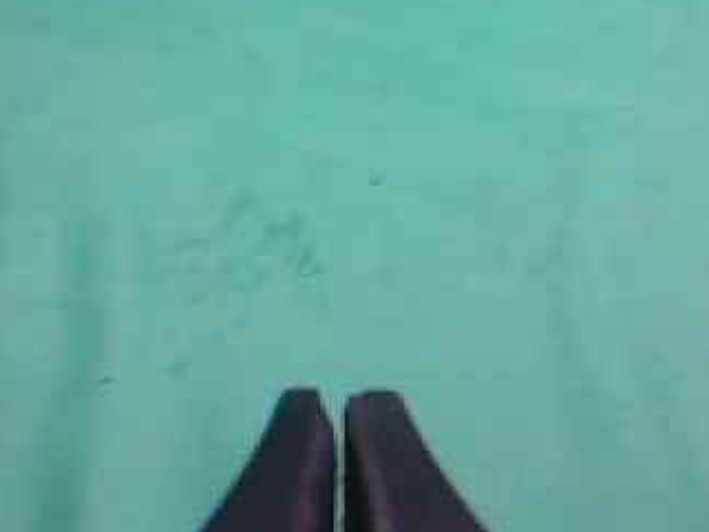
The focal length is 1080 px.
shallower of point (18, 517) and point (263, 283) ... point (18, 517)
more distant: point (425, 508) or point (49, 332) ... point (49, 332)
point (98, 241) depth value (mm) ... 348
depth of point (67, 226) (mm) ... 354
depth at point (62, 502) (mm) ... 282
Euclidean distance point (67, 226) to point (425, 508) (mm) ... 282
